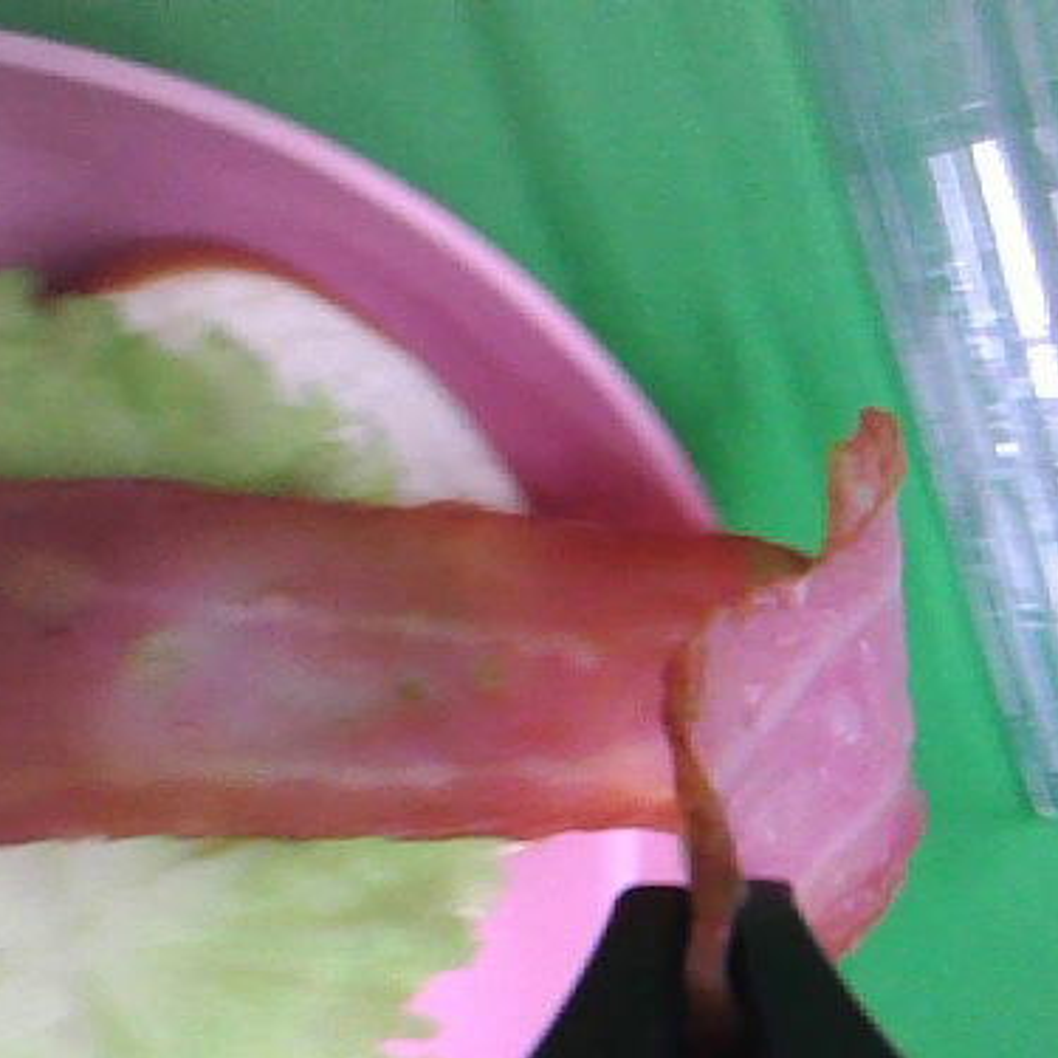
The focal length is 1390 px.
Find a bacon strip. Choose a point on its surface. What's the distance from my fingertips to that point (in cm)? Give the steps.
Where the fingertips would meet: at (693, 981), depth ≈ 12.1 cm
Bacon strip: at (150, 655), depth ≈ 16.0 cm
Ahead = object depth − fingertip depth = 16.0 − 12.1 = 3.9 cm
Right of the fingertips ≈ -6.2 cm
Down from the fingertips ≈ -2.7 cm
Total distance = √(ahead² + right² + down²) = √(3.9² + (-6.2)² + (-2.7)²) = 7.8 cm
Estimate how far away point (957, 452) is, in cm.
27.3
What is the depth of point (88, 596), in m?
0.156
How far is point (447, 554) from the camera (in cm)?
18.1
